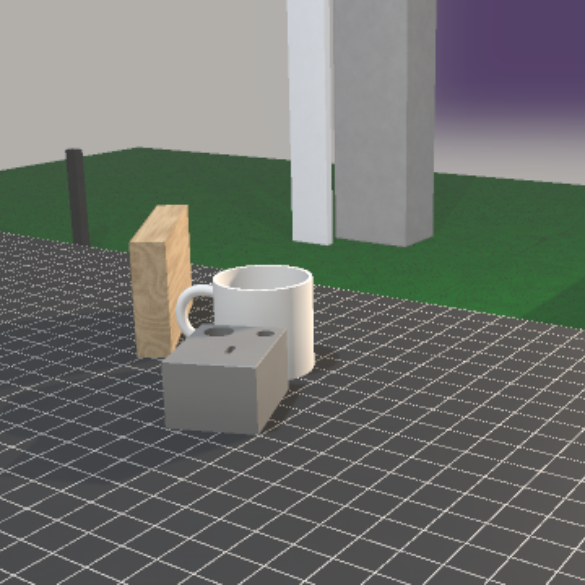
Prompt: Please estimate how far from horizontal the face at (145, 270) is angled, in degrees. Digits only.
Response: 90

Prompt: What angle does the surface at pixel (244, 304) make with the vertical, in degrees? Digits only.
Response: 0

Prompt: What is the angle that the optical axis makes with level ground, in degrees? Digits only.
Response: 16

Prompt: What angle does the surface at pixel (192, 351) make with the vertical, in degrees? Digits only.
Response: 90

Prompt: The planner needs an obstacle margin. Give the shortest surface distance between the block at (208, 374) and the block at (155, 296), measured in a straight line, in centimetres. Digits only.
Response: 7.7

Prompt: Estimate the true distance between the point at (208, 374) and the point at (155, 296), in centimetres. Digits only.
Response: 17.5

